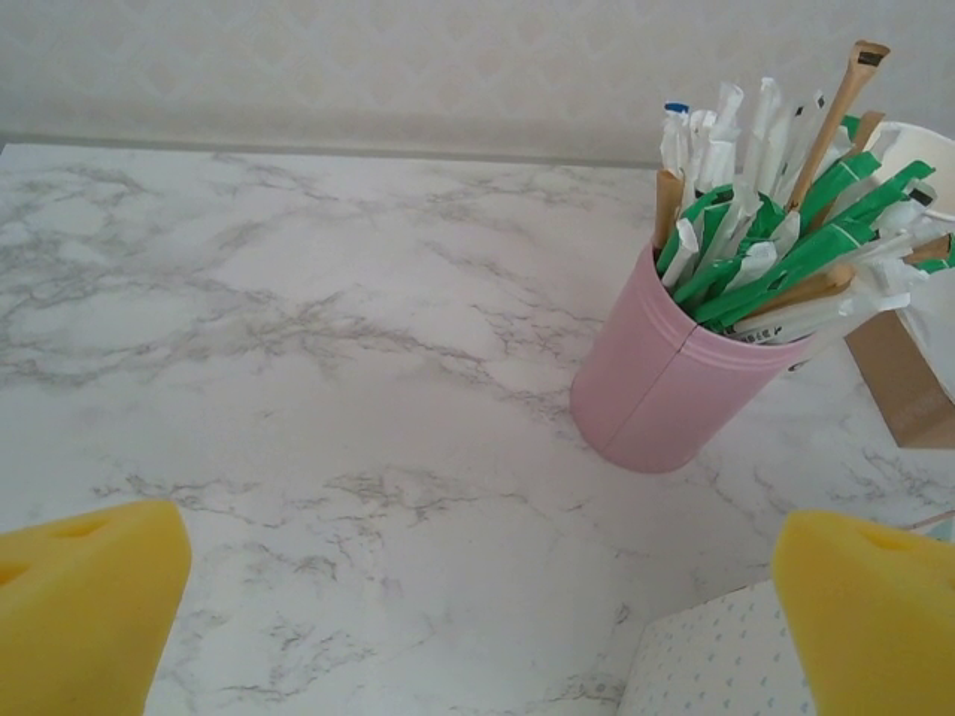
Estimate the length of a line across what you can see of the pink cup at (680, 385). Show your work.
Actual span ≈ 9.5 cm
Endpoints: (599, 335), (731, 417)
Span in pixels = sqrt((731 - 599)^2 + (417 - 335)^2) = 155 px
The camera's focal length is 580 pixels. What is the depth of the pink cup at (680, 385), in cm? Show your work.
Distance = focal length * actual span / span in pixels = 580 * 9.5 / 155 = 35.5 cm
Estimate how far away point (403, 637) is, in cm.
33.4
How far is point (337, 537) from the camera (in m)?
0.361
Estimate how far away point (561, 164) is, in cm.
60.2
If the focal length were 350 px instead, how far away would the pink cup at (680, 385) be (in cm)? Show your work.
Distance = focal length * actual span / span in pixels = 350 * 9.5 / 155 = 21.5 cm
